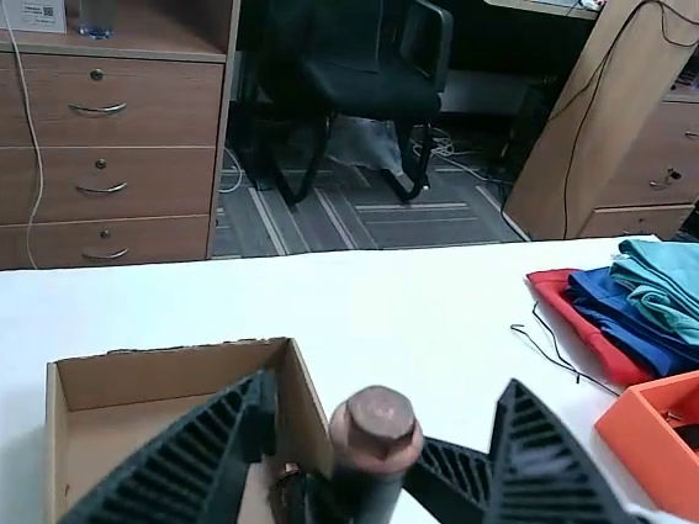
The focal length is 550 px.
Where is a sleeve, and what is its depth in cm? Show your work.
Position in the image: (372, 495)
Opposite edges: (331, 442), (404, 475)
Size in the image = √((404 − 331)² + (475 − 442)²) = 80 px
Real size ≈ 1.8 cm
Distance from the camera = focal length × real size / size in the image = 550 × 1.8 / 80 = 12.4 cm
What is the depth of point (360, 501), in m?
0.14
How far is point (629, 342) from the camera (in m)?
0.47
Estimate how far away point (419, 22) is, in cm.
182.3
